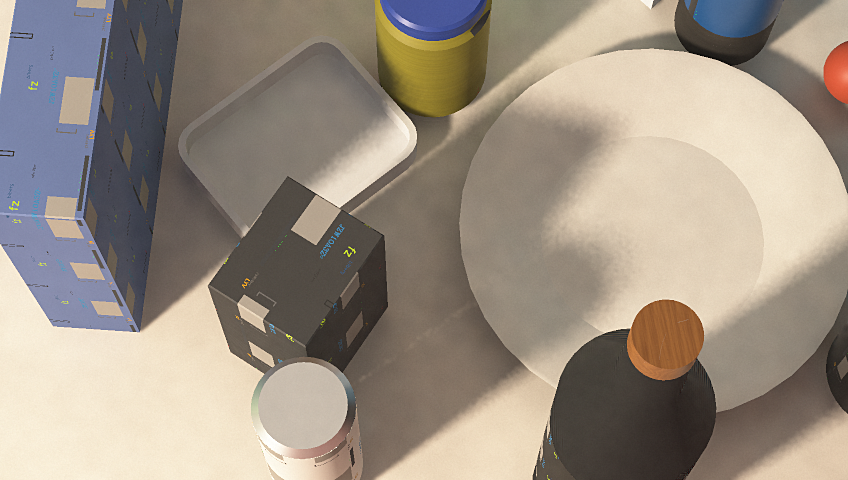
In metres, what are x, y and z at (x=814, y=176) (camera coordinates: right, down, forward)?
(0.232, -0.038, 1.069)

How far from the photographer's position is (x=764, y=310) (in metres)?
1.051

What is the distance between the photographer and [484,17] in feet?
3.327

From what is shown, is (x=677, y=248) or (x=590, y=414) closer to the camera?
(x=590, y=414)

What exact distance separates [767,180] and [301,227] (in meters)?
0.304

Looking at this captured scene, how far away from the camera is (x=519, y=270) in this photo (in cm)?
105.8

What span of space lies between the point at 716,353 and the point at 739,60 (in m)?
0.190

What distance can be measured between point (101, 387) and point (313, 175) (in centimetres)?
17.8

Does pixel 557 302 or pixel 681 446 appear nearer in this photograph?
pixel 681 446

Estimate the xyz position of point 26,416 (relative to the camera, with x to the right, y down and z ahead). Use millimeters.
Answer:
(-229, 102, 1036)

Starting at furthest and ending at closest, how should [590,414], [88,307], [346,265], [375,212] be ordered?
[375,212] > [88,307] > [346,265] > [590,414]

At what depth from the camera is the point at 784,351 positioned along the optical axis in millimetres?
1032

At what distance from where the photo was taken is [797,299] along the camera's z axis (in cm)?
104.8

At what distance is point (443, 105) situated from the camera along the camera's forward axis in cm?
108.0

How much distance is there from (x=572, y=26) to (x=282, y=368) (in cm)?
33.6

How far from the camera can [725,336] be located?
1048 millimetres

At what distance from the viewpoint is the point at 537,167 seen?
42.55 inches

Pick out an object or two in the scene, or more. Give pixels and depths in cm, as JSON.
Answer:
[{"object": "plate", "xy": [657, 216], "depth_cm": 107.6}, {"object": "tray", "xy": [299, 135], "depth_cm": 109.4}]
